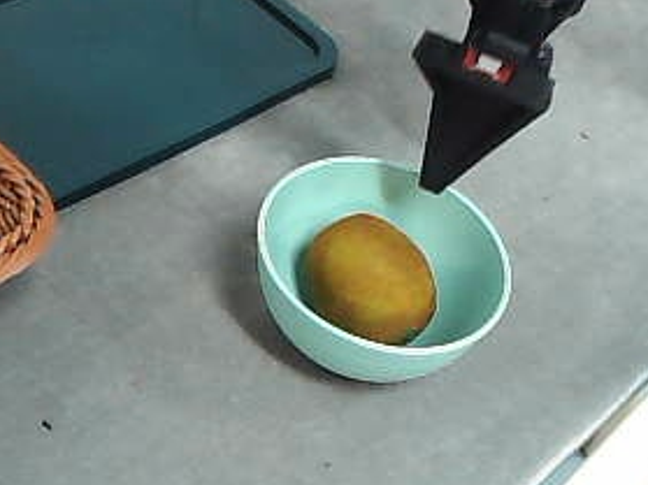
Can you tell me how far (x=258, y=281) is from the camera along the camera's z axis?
52.3 centimetres

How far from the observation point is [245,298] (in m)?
0.514

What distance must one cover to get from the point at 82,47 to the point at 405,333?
26.3cm

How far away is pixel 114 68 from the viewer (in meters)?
0.600

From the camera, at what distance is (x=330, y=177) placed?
52.2cm

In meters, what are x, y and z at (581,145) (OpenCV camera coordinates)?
(0.160, -0.061, 0.663)

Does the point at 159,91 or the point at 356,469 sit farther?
the point at 159,91

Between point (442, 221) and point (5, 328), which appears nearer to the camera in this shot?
point (5, 328)

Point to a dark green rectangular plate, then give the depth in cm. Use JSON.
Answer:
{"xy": [108, 52], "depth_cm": 60.8}

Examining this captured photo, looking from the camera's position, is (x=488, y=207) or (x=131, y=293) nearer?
(x=131, y=293)

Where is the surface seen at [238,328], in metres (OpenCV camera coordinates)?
(-0.041, 0.041, 0.501)

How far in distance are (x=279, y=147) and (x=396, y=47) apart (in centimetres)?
13.7

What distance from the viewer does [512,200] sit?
2.005ft

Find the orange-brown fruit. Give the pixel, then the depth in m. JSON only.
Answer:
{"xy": [372, 277], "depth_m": 0.485}

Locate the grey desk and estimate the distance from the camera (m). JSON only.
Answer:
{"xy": [145, 446], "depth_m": 0.445}

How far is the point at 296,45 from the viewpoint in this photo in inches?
25.80

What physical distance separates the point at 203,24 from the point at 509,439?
12.45 inches

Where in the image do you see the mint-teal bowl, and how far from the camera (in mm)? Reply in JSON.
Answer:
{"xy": [293, 286], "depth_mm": 513}

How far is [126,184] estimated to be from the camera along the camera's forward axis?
546mm

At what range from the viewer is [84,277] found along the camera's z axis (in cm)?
49.8

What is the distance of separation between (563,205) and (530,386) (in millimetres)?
140
